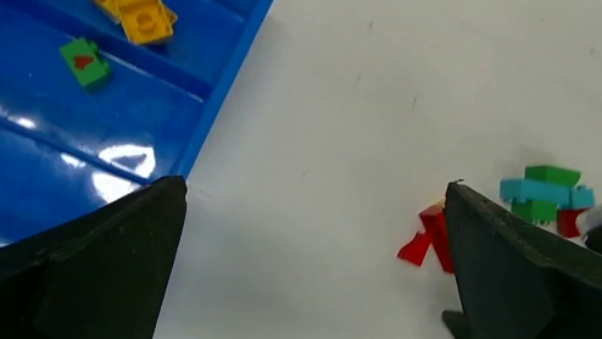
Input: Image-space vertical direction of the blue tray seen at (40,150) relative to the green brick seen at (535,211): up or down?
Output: up
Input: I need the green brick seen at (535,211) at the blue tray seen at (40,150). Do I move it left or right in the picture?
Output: left
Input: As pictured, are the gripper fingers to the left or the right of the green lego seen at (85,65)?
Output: right
